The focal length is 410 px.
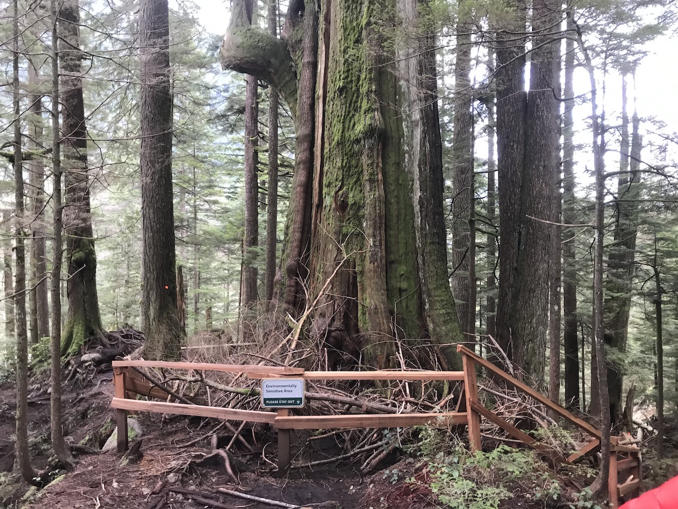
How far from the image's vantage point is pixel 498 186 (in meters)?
8.02

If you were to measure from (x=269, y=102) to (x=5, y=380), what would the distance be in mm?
10633

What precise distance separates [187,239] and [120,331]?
5.87 m

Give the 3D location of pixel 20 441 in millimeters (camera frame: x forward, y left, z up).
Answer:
(5992, 4688, -2757)

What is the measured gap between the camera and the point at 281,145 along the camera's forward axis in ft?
43.7

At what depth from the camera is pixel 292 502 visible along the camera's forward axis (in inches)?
141

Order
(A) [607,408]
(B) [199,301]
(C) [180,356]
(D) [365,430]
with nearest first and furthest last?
(A) [607,408]
(D) [365,430]
(C) [180,356]
(B) [199,301]

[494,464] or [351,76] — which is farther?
[351,76]

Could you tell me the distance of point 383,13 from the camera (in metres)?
5.66

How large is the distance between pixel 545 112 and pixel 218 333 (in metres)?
7.21

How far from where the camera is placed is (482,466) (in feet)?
11.3

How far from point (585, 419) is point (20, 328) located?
1183cm

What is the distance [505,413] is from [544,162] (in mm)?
4749

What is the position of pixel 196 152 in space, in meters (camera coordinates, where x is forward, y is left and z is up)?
(17.55, 6.16, 4.38)

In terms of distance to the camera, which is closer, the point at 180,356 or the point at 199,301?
the point at 180,356

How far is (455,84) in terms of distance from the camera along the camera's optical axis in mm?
6457

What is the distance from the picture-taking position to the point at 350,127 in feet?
19.7

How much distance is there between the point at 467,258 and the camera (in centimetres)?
1229

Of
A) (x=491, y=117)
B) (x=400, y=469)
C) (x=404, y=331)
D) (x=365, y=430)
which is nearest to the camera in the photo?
(x=400, y=469)

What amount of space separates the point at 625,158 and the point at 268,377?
18987 mm

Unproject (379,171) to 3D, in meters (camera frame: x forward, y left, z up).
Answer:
(5.77, -0.58, 1.18)

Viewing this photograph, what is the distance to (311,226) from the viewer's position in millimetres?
6562

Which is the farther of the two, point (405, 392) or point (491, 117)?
point (491, 117)
